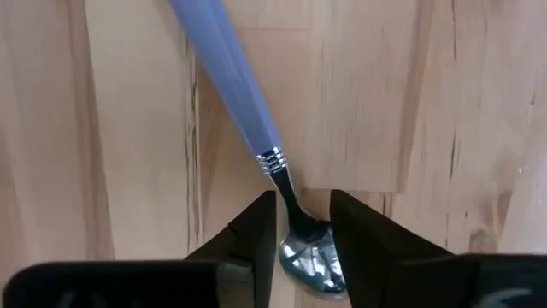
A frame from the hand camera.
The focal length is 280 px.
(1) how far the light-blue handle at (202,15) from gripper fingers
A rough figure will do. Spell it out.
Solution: Seventy-eight millimetres
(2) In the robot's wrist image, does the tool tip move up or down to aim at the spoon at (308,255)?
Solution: Down
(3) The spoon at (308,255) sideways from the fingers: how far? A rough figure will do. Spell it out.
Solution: Two millimetres to the right
